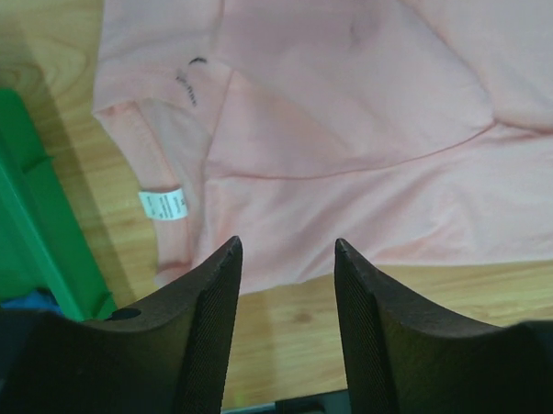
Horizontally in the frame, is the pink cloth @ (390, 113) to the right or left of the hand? Right.
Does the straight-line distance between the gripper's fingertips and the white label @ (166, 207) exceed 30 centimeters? No.
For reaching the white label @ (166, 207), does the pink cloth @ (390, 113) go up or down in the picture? Down.
